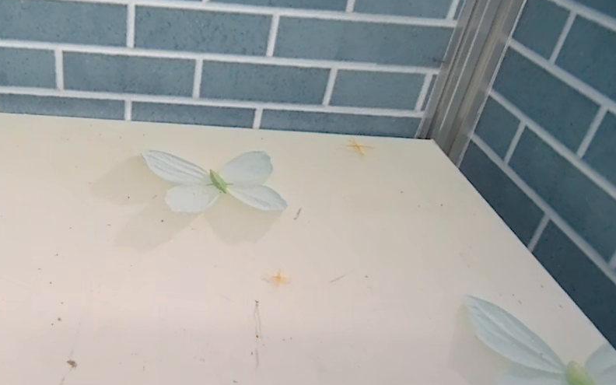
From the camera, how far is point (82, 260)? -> About 291 millimetres.
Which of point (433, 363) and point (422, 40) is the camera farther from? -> Point (422, 40).
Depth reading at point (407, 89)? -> About 536 millimetres.
